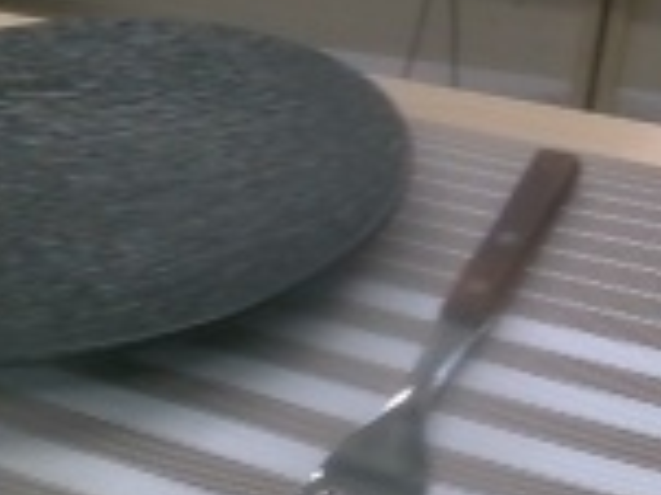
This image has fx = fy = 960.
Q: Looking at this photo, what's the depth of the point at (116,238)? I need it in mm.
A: 274 millimeters from the camera.
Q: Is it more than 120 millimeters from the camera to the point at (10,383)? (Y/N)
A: Y.
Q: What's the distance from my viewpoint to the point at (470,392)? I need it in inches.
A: Maybe 9.1 inches.
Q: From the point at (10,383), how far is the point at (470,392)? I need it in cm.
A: Close to 11.3 centimeters.
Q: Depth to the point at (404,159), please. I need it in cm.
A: The point at (404,159) sits about 28.2 centimeters away.
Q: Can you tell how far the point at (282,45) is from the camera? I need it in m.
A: It's 0.356 meters away.
